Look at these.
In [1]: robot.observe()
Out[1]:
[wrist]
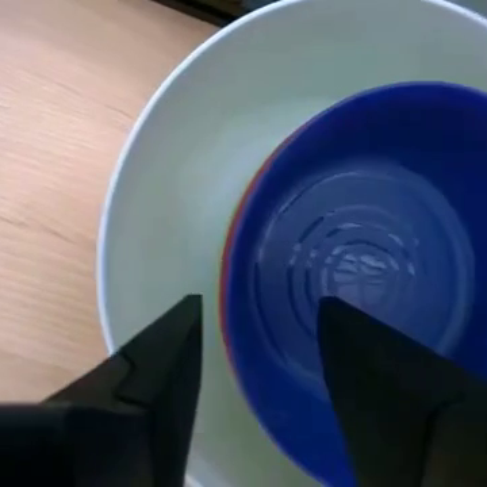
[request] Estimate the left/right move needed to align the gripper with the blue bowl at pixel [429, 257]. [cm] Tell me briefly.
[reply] 6.3 centimetres right to line up with the blue bowl at pixel [429, 257].
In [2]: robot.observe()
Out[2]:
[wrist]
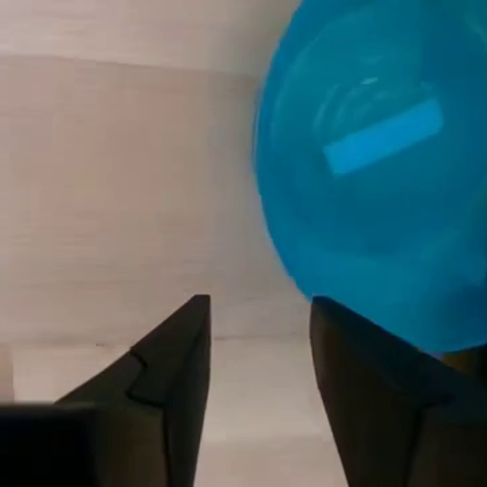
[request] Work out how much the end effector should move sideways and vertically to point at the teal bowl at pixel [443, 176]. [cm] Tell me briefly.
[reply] Jog 6.5 centimetres right and 2.4 centimetres up.
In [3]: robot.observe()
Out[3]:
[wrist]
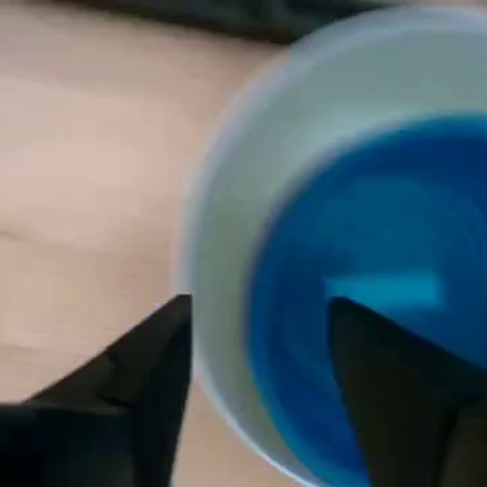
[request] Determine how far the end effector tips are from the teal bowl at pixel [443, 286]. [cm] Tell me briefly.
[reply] 9.1 centimetres away.
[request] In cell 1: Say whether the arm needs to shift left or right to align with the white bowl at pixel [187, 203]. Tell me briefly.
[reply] left
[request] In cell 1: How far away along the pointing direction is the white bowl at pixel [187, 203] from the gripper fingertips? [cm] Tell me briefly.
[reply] 4.6 centimetres in the pointing direction.
